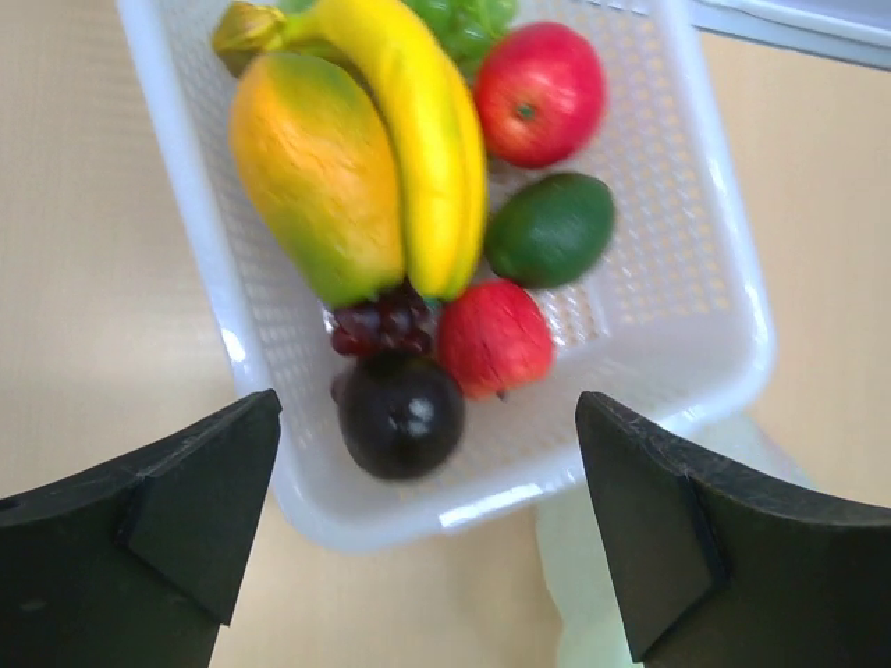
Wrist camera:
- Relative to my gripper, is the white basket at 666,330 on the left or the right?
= right
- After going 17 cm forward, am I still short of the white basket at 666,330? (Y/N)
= N
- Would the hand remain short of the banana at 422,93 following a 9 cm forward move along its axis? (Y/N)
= Y
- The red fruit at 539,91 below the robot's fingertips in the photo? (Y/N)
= N
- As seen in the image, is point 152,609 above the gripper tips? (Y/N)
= N
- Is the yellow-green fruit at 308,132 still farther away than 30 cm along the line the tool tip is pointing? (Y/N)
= N
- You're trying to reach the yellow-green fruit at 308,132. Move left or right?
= left
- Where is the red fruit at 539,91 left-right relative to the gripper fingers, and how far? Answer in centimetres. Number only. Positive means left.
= -5.5
